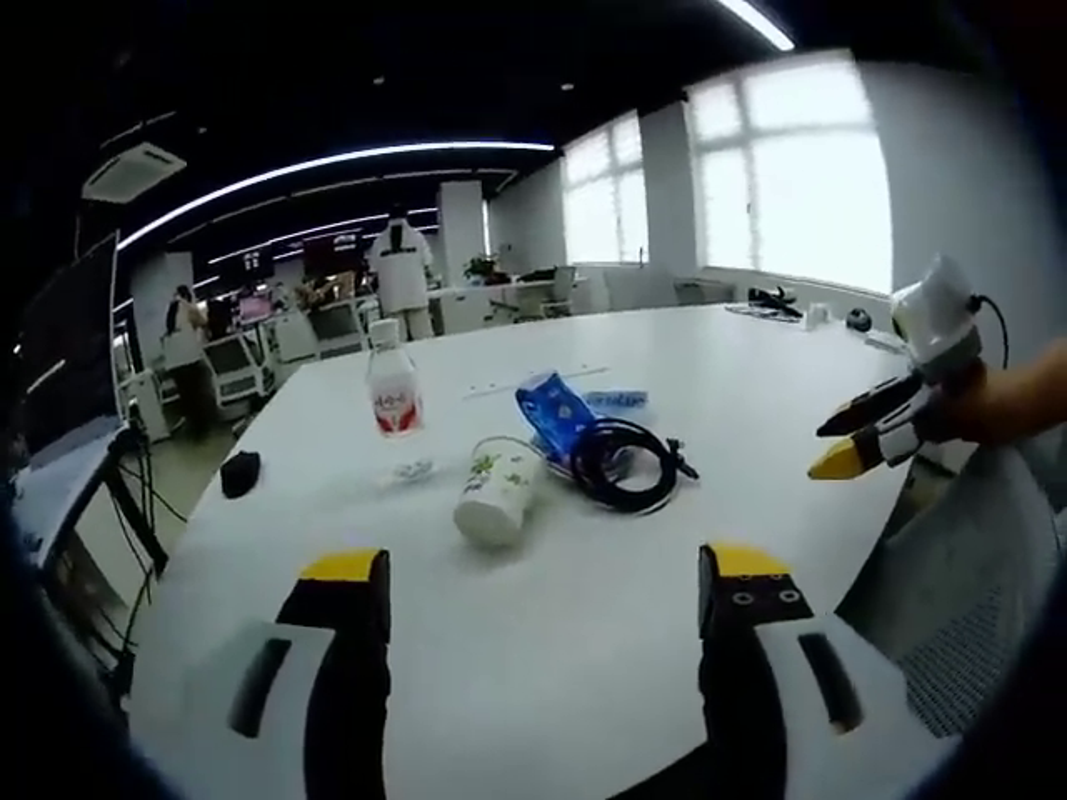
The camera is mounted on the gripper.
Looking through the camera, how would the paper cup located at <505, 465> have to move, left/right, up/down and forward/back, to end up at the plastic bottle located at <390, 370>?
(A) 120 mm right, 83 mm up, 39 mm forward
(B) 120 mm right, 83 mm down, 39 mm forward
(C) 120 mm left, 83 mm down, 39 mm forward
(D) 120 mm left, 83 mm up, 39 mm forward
D
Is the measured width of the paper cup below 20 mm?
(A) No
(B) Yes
A
